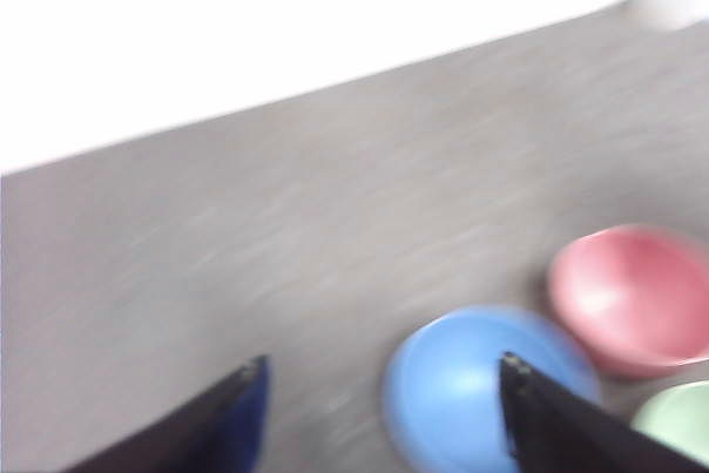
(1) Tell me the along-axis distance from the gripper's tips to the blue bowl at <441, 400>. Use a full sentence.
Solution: The approach-axis offset between the TCP and the blue bowl at <441, 400> is 0.285 m.
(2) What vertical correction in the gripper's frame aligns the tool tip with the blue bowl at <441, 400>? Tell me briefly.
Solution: Move the gripper 0.207 m down.
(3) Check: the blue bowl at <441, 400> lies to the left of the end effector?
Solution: no
